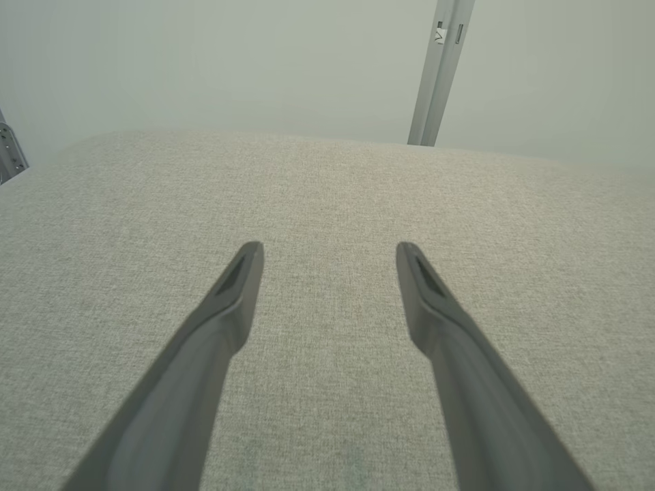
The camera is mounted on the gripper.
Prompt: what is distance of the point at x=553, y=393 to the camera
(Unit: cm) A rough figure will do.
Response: 19 cm

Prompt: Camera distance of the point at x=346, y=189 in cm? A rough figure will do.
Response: 33 cm

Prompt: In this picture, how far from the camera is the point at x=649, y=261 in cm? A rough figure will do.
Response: 28 cm

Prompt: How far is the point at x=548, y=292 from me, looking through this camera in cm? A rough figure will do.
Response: 24 cm

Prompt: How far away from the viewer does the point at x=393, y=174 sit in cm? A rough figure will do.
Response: 36 cm

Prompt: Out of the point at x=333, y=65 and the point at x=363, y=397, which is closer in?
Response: the point at x=363, y=397

